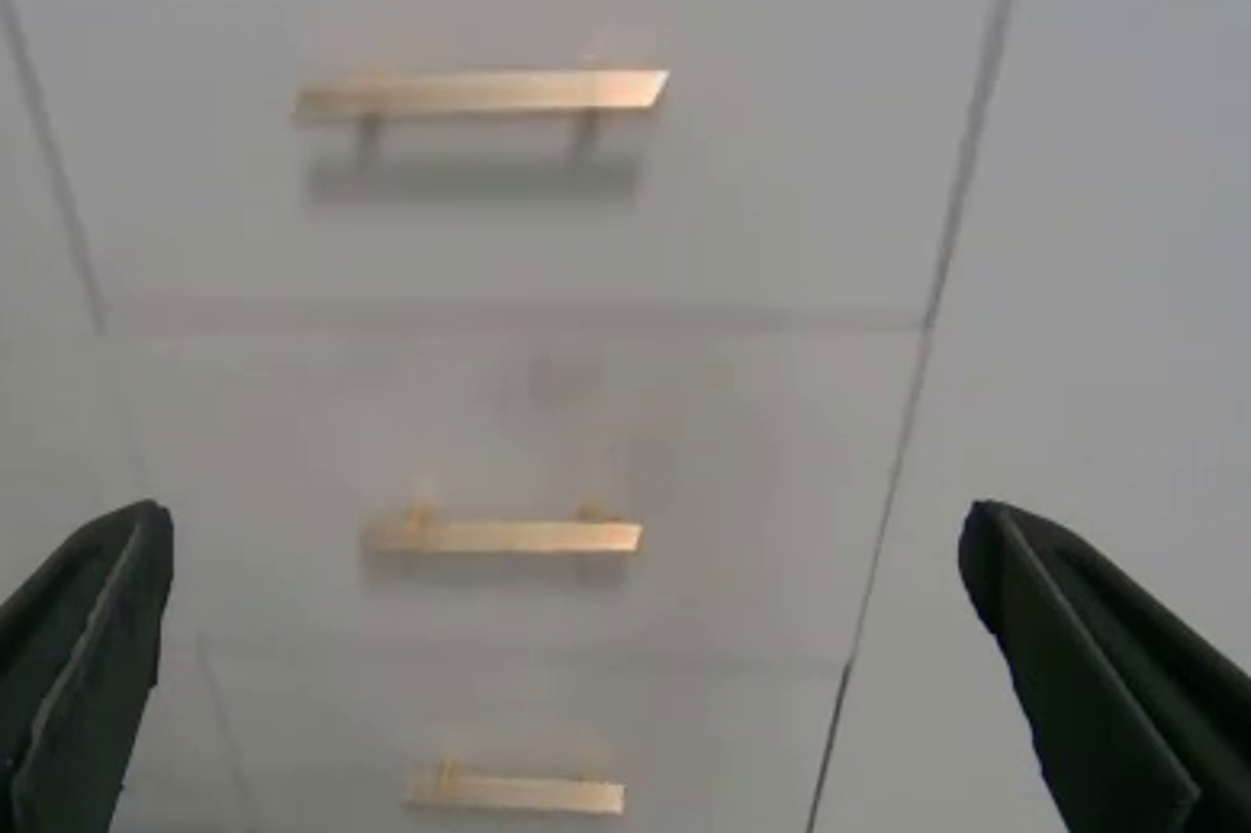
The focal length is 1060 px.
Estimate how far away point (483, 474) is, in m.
0.566
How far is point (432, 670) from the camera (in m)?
0.680
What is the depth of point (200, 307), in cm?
51.5
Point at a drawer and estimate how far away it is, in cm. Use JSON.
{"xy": [754, 197], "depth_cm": 45.2}
